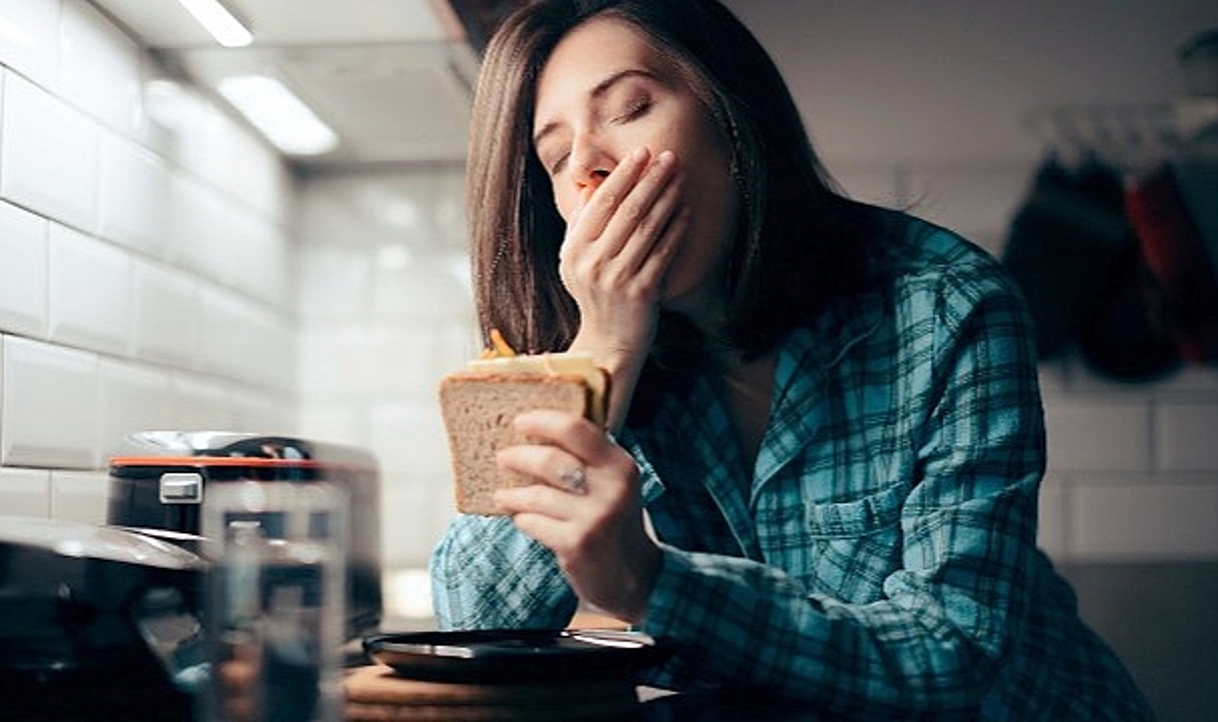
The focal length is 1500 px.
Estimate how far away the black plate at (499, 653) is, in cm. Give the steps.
Edge pixels: (368, 655), (671, 655)
Actual size ≈ 16.4 cm
Apparent size = 671 − 368 = 303 px
Distance from the camera = focal length × actual size / apparent size = 1500 × 16.4 / 303 = 81.2 cm
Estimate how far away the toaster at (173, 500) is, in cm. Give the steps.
Edge pixels: (109, 460), (382, 595)
Actual size ≈ 25.0 cm
Apparent size = √((382 − 109)² + (595 − 460)²) = 305 px
Distance from the camera = focal length × actual size / apparent size = 1500 × 25.0 / 305 = 123.0 cm
